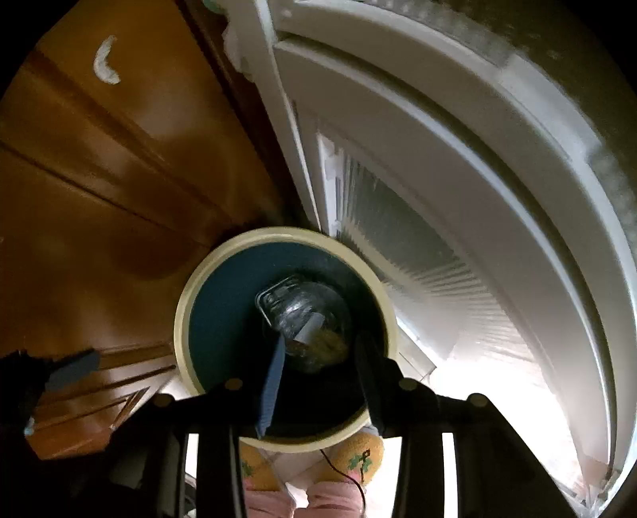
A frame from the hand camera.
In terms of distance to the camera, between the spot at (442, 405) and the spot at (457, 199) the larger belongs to the spot at (442, 405).
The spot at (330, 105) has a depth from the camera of 1.9 inches.
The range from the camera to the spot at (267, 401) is 3.1 inches.
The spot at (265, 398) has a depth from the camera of 3.1 inches.
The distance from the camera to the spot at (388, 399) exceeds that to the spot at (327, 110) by 0.9 inches.
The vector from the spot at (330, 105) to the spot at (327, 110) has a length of 0.1 inches.
